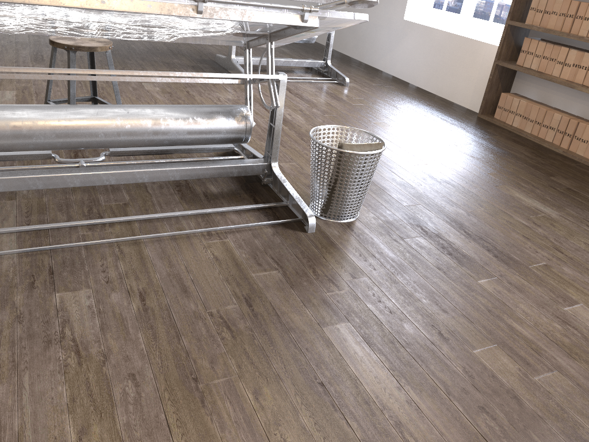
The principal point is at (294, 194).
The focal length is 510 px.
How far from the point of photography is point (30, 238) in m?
1.90

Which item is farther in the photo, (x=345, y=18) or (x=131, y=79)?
(x=131, y=79)

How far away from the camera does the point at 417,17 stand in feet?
18.0

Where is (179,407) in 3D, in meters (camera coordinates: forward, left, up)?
(1.32, 0.30, -0.55)

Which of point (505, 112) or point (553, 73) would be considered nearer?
point (553, 73)

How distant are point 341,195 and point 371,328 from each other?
0.73 m

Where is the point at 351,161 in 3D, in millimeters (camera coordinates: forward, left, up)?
(2175, -242, 141)

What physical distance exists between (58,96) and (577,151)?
3746mm

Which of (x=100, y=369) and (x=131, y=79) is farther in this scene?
(x=131, y=79)

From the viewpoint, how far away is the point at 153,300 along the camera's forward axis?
1.68 m

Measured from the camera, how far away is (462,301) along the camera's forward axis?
6.31 feet

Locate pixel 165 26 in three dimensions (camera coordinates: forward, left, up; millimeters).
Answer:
(2106, 534, 695)

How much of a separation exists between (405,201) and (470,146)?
1.30 m

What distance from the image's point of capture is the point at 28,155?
2.38 meters

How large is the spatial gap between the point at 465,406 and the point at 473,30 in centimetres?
418

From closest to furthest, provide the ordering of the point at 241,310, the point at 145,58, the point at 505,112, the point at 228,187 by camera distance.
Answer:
the point at 241,310 → the point at 228,187 → the point at 505,112 → the point at 145,58

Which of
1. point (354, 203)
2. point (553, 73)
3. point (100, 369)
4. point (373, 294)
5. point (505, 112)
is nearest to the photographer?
point (100, 369)

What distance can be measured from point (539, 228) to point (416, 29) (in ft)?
10.9

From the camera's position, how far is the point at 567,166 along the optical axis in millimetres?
3590

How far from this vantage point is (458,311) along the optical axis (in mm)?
1861

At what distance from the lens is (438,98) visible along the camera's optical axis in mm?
4979

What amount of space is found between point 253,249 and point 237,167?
0.55m

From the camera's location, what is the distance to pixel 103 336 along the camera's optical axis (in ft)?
4.94
